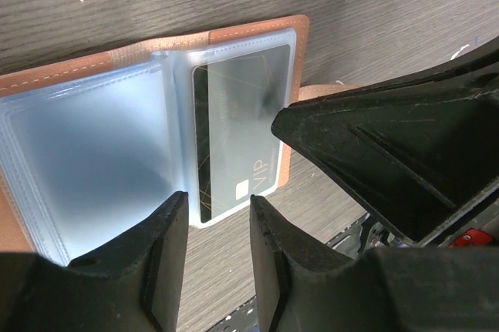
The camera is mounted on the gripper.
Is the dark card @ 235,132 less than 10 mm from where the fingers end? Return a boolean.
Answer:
False
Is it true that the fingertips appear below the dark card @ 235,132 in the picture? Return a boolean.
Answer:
True
